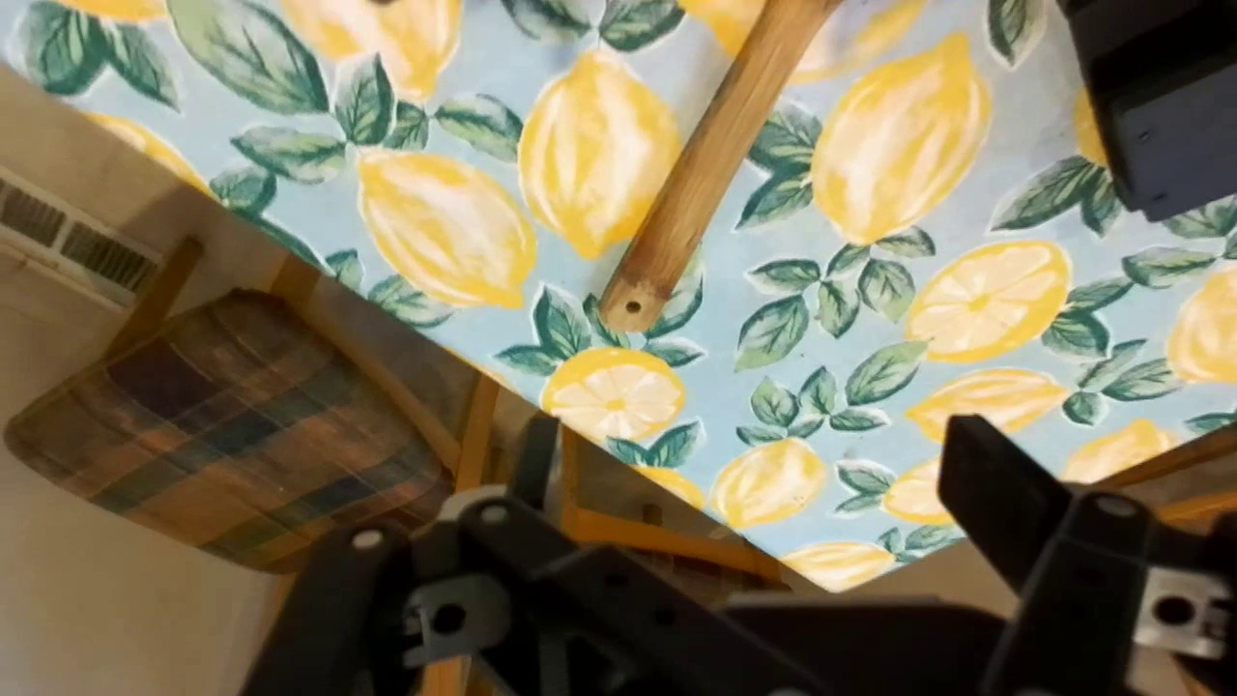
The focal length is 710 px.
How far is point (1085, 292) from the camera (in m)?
0.351
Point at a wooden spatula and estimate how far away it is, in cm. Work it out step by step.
Location: (642, 281)
Endpoints: (688, 142), (736, 170)
Size in pixels = sqrt((736 - 688)**2 + (170 - 142)**2) = 56 px
Physical size ~ 2.3 cm
Distance from the camera = focal length * physical size / size in pixels = 710 * 2.3 / 56 = 29.2 cm
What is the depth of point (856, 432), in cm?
41.6
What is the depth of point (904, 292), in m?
0.346
